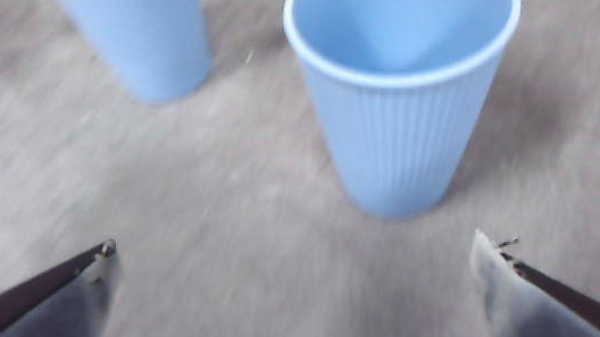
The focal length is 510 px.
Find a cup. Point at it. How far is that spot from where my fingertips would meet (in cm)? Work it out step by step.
Where the fingertips would meet: at (301, 255), depth ~ 13.4 cm
Cup: at (400, 19), depth ~ 23.2 cm
Forward = object depth - fingertip depth = 23.2 - 13.4 = 9.8 cm
Right of the fingertips ~ 4.5 cm
Down from the fingertips ~ -8.8 cm
Total distance = sqrt(forward**2 + right**2 + down**2) = sqrt(9.8**2 + 4.5**2 + (-8.8)**2) = 13.9 cm
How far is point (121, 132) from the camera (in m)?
0.312
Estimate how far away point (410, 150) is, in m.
0.196
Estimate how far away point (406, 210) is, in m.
0.245
